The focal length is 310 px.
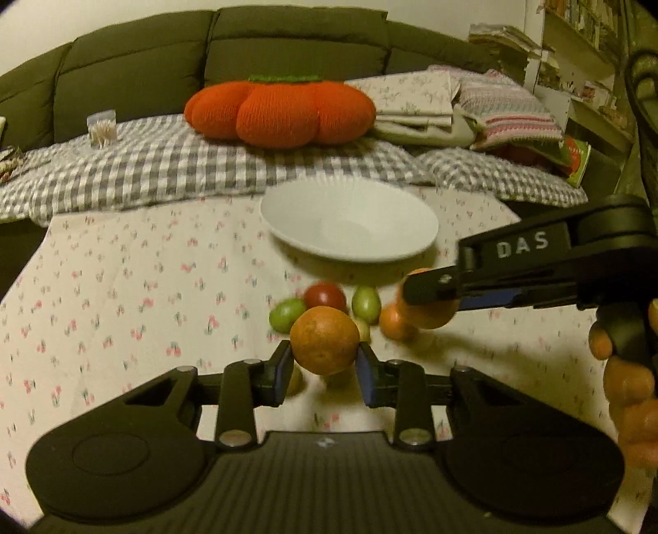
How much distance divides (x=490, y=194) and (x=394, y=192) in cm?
26.7

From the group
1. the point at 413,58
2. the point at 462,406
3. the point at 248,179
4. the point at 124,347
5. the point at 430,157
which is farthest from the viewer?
the point at 413,58

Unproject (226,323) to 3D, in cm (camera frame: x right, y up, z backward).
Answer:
(-8.4, -4.0, -25.0)

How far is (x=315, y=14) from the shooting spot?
71.6cm

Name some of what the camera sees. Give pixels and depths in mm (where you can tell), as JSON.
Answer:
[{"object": "red fruit", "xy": [325, 296], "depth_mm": 252}, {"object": "empty white plate", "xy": [296, 234]}, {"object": "loose orange", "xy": [395, 325]}, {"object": "cherry-print tablecloth", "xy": [123, 288], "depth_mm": 270}]

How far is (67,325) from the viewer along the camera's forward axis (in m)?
0.218

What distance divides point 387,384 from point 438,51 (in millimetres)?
1188

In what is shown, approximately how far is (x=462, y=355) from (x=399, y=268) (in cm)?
12.3

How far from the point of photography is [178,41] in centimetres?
66.6

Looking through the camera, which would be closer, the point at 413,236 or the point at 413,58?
the point at 413,236

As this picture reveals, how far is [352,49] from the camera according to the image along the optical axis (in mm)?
771

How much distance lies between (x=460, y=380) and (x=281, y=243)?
287 millimetres

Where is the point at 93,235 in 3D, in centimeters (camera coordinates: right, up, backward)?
(-32.7, 5.8, -34.1)

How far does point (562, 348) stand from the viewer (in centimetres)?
24.3

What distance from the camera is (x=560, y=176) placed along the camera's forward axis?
2.200 ft

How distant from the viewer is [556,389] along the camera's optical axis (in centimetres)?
20.6

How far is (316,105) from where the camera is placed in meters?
0.429
